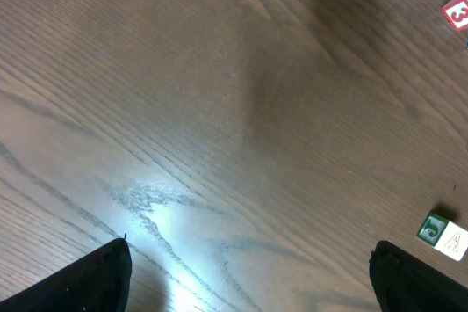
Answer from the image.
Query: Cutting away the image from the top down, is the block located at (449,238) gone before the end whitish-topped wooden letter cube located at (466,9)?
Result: no
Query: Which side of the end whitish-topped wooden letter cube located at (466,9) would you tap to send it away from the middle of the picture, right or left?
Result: left
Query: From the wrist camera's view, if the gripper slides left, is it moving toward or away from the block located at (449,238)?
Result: away from
